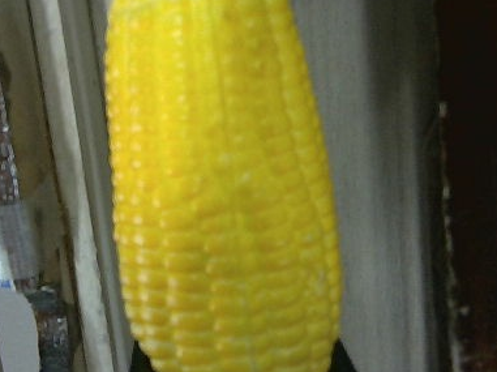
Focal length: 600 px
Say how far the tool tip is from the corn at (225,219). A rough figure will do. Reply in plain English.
The gap from the gripper tips to the corn is around 6 cm.
